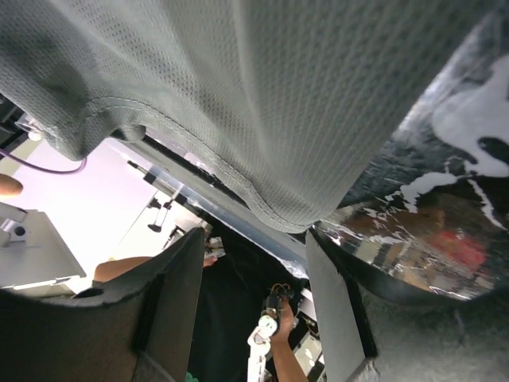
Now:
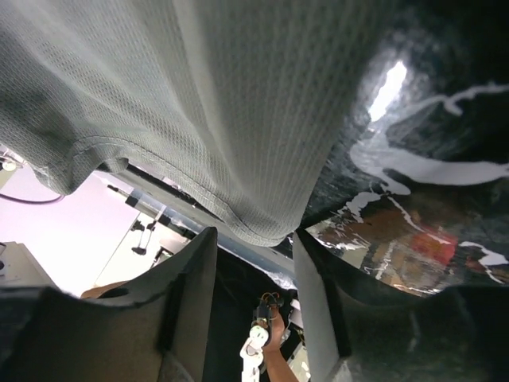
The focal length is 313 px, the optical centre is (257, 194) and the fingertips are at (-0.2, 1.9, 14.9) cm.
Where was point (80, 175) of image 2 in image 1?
[93, 140]
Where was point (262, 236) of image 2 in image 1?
[288, 221]
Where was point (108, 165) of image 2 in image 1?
[124, 132]
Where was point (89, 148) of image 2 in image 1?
[103, 110]
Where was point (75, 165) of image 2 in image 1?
[88, 129]
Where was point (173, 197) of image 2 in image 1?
[191, 175]
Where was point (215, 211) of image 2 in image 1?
[236, 189]
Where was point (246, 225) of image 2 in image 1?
[270, 207]
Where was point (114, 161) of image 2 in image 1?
[131, 129]
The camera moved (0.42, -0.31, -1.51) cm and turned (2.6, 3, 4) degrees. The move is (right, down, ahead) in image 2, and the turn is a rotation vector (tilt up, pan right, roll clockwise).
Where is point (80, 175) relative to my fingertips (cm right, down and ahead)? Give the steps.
In image 1: (93, 140)
Lens distortion: small, but the parallax is too slight for a reliable depth
Estimated depth ≈ 14.1 cm
Right of the camera = (x - centre x) · depth / focal length = (80 - 257) · 14.1 / 313 = -8.0 cm
Down from the camera = (y - centre y) · depth / focal length = (175 - 194) · 14.1 / 313 = -0.9 cm
Offset = (right, down, depth) - fingertips = (-8.0, -0.9, 14.1) - (-0.2, 1.9, 14.9) = (-7.8, -2.8, -0.8) cm
Is that point where the fingertips would close? no
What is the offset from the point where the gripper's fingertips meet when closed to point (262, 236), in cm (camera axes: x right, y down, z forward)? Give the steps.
In image 1: (288, 221)
Lens distortion: small
With the camera's turn undone = (288, 221) rotated by (-2.6, -3, -4) degrees = (274, 234)
Parallax in x = 274 - 262 = 12 px
Pixels from centre = 274 - 257 = 17 px
Depth = (focal length · move right - pixels from centre · move ahead) / parallax = (313 · 0.42 - 17 · (-1.51)) / 12 = (131.46 - (-25.67)) / 12 = 157.13 / 12 = 13.1 cm
Right of the camera = (x - centre x) · depth / focal length = (262 - 257) · 13.1 / 313 = 0.2 cm
Down from the camera = (y - centre y) · depth / focal length = (236 - 194) · 13.1 / 313 = 1.8 cm
Offset = (right, down, depth) - fingertips = (0.2, 1.8, 13.1) - (-0.2, 1.9, 14.9) = (0.4, -0.1, -1.8) cm
Is that point where the fingertips would close? maybe
